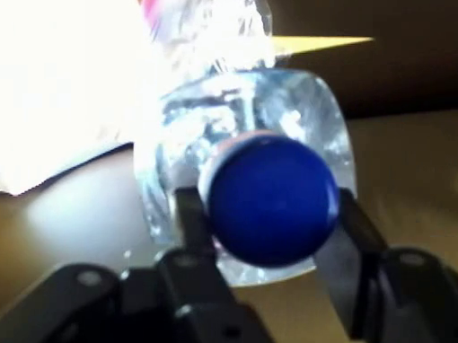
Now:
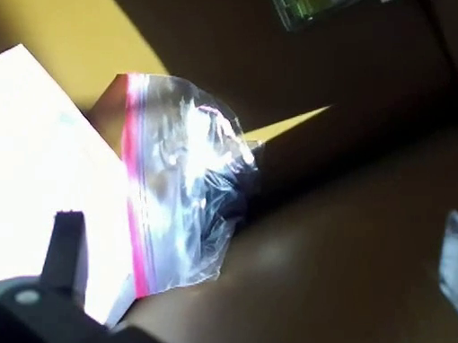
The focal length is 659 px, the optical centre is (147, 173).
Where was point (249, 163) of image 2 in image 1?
[267, 67]
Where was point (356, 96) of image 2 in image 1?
[404, 38]
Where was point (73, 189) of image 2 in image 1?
[83, 25]
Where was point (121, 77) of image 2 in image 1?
out of view
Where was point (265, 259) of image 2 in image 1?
hidden
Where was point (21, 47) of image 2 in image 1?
out of view
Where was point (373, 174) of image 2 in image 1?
[387, 120]
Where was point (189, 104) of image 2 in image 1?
out of view
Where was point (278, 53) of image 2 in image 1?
out of view
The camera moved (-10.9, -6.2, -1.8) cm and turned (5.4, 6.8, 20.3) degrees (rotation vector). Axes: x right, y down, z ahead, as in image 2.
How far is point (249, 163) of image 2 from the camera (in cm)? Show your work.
In image 1: (267, 67)
Lens distortion: small
Without the rotation = (267, 67) rotated by (-5.4, -6.8, -20.3) degrees = (156, 109)
Parallax in x = 156 - 249 = -93 px
Pixels from centre = 156 - 147 = 9 px
Depth = (focal length · move right - pixels from centre · move ahead) / parallax = (659 · (-10.9) - 9 · (-1.8)) / (-93) = (-7183.1 - (-16.2)) / (-93) = -7166.9 / (-93) = 77.1 cm
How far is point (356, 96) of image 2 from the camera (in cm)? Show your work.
In image 1: (404, 38)
Lens distortion: small
Without the rotation = (404, 38) rotated by (-5.4, -6.8, -20.3) degrees = (267, 41)
Parallax in x = 267 - 356 = -89 px
Pixels from centre = 267 - 147 = 120 px
Depth = (focal length · move right - pixels from centre · move ahead) / parallax = (659 · (-10.9) - 120 · (-1.8)) / (-89) = (-7183.1 - (-216)) / (-89) = -6967.1 / (-89) = 78.3 cm
